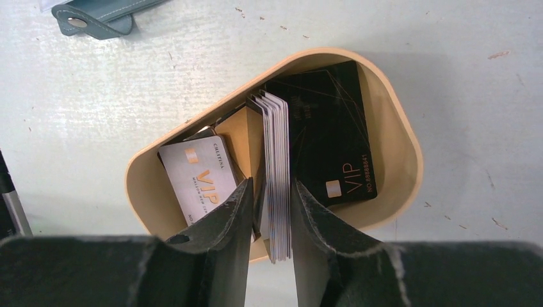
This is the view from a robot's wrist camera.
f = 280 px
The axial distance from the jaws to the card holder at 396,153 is 1.7 cm.
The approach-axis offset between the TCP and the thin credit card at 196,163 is 3.7 cm.
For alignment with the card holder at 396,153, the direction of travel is right.
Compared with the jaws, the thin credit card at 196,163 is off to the left.
